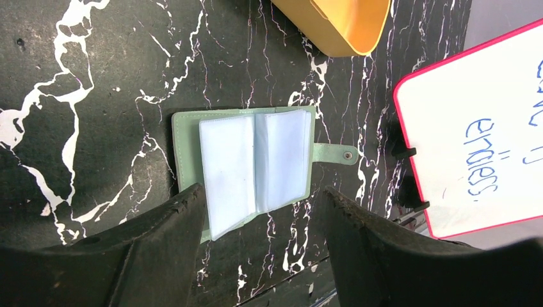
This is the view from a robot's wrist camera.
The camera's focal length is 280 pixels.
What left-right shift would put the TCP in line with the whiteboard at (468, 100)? 281 millimetres to the right
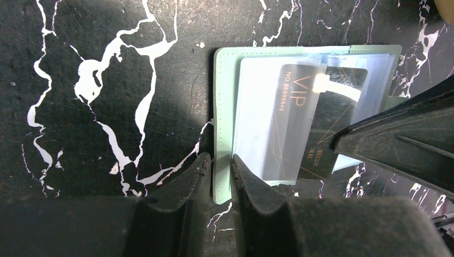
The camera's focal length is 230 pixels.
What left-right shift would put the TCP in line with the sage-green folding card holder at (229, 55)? 6 millimetres to the right
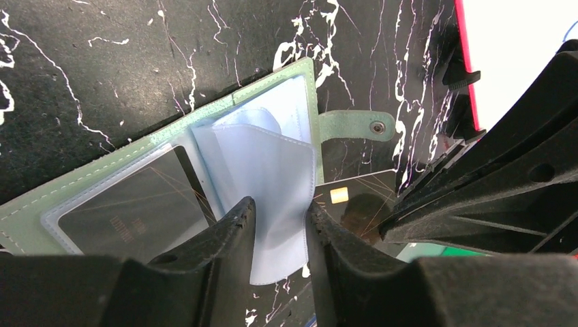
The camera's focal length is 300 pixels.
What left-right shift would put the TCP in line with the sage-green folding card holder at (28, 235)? 90 millimetres to the left
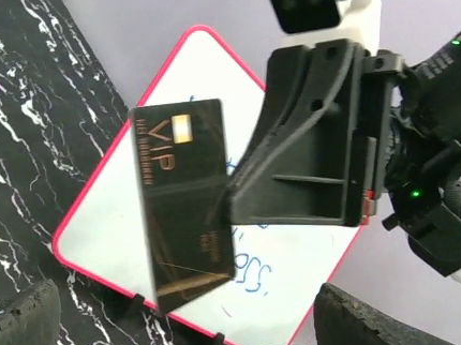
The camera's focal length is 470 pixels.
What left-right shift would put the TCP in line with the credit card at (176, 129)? 4 millimetres to the left
